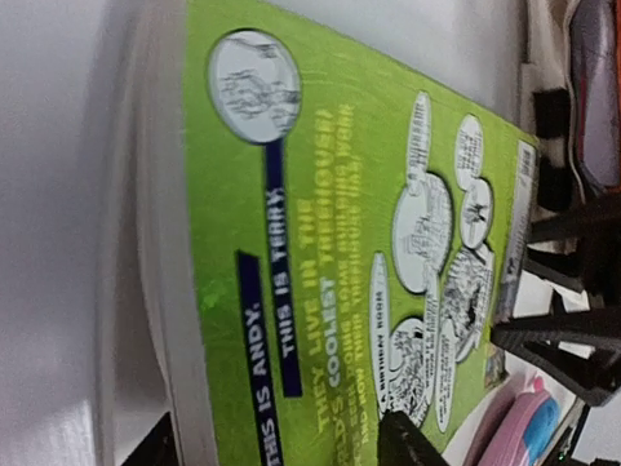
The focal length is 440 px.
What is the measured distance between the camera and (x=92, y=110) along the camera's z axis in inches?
3.38

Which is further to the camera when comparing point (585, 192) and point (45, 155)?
point (585, 192)

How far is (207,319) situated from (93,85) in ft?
0.185

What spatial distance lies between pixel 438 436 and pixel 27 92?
0.170 meters

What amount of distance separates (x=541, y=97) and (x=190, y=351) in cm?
21.9

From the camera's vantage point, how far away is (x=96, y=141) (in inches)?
3.46

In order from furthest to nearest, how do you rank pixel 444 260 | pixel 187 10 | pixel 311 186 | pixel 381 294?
pixel 444 260, pixel 381 294, pixel 311 186, pixel 187 10

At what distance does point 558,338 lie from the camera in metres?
0.173

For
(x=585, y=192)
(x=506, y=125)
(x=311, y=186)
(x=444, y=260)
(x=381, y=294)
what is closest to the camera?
(x=311, y=186)

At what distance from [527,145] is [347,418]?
0.521 ft

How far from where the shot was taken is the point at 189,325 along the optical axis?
0.074 m

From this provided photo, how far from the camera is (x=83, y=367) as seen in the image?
0.311 feet

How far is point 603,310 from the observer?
0.164 metres

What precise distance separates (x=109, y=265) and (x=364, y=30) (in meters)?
0.108

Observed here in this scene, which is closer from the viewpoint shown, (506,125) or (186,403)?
(186,403)

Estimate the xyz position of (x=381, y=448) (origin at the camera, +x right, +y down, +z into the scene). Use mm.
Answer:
(14, 42, 78)

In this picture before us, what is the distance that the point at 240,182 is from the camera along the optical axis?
0.264 ft

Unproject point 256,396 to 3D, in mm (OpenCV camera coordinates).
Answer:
(-11, 33, 83)

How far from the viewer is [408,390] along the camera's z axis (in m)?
0.130

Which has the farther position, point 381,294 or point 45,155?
point 381,294

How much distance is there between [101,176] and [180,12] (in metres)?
0.041

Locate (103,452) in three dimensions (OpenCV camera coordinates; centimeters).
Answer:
(-5.6, 6.1, 10.1)

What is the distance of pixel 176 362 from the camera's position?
75 millimetres
